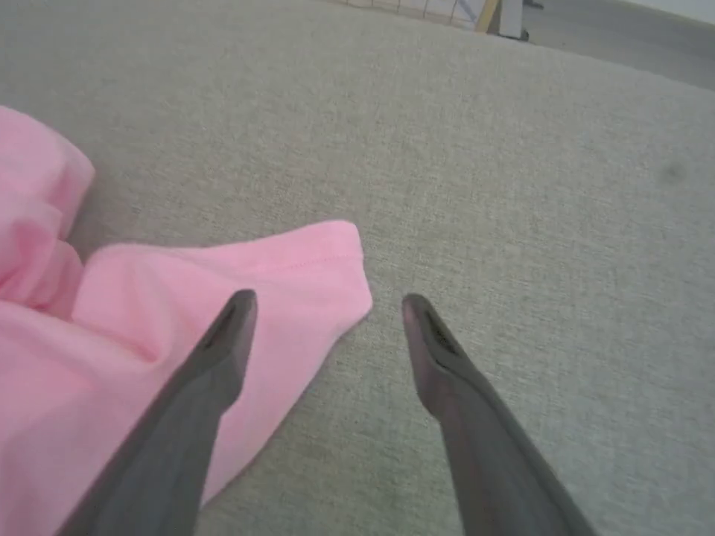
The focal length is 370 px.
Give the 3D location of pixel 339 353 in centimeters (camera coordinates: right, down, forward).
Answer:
(-0.7, 3.4, 14.6)

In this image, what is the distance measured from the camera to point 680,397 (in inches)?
6.20

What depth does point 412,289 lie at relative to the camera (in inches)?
6.30

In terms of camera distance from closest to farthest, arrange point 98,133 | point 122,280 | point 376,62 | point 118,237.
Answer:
point 122,280, point 118,237, point 98,133, point 376,62

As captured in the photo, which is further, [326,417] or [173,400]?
[326,417]

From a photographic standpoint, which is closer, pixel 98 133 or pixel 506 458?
pixel 506 458

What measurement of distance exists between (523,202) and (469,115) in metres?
0.056

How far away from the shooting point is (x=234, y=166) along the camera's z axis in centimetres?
17.3

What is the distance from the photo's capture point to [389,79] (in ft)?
0.681

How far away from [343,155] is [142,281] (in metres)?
0.110

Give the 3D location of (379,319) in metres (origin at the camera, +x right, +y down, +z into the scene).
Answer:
(0.009, 0.021, 0.154)

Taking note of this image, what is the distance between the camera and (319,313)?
0.483 ft

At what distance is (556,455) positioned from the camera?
14.3 cm

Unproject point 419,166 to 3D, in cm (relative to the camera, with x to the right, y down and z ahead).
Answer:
(3.0, -5.0, 18.6)

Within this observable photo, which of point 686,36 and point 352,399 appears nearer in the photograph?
point 352,399

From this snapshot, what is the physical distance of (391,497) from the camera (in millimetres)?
131

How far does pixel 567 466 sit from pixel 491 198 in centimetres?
11.4

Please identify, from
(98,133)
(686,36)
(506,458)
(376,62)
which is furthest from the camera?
(686,36)

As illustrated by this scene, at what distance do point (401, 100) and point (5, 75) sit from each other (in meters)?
0.230

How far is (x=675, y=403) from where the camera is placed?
0.512 ft

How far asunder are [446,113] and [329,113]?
62 mm

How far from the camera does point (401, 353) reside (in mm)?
149
